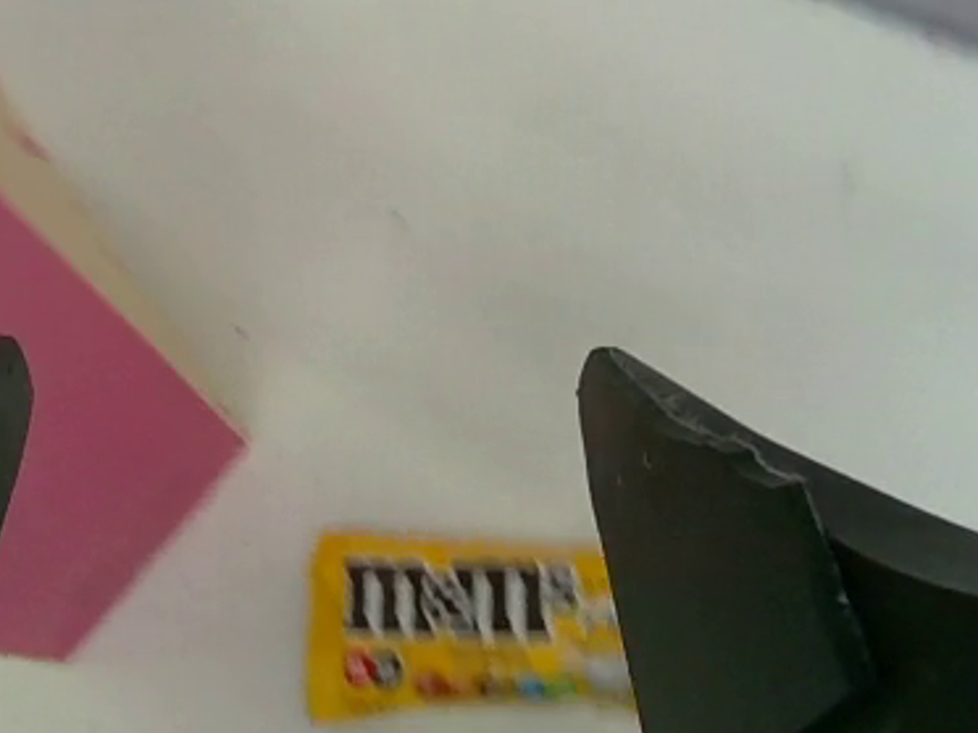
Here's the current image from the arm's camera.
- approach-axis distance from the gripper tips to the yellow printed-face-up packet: 44mm
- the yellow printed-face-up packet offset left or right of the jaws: right by 33mm
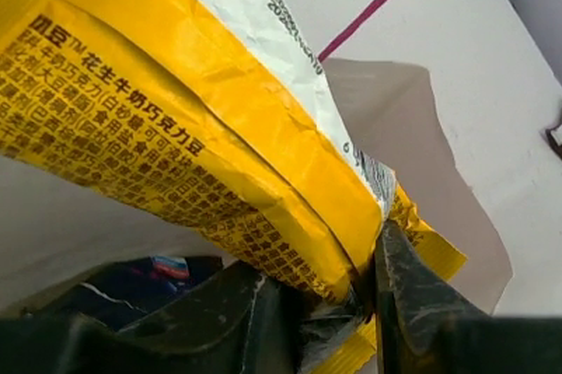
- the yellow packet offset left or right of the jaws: left by 28mm
